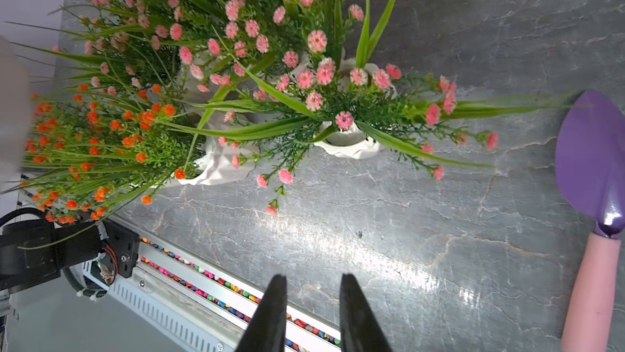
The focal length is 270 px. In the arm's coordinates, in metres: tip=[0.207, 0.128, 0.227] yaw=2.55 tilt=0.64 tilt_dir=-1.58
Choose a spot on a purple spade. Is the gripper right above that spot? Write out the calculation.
Purple spade: pixel (605, 177)
Spot straight below the gripper: (385, 200)
Gap right in the picture ≈ 0.170 m
Gap up in the picture ≈ 0.031 m
Picture right, in the arm's axes = (cos(yaw), sin(yaw)) = (cos(2.55), sin(2.55)) = (-0.830, 0.558)
Picture up, in the arm's axes = (-sin(yaw), cos(yaw)) = (-0.558, -0.830)
Move = gap right × picture right + gap up × picture up = 0.170 × (-0.830, 0.558) + 0.031 × (-0.558, -0.830) = (-0.158, 0.069) m
New position = tip + move = (0.207, 0.128) + (-0.158, 0.069) = (0.049, 0.197) m
Distance to move = √((-0.158)² + 0.069²) = 0.172 m
Lined up (within 0.02 m)? 0.172 ≥ 0.02, so no
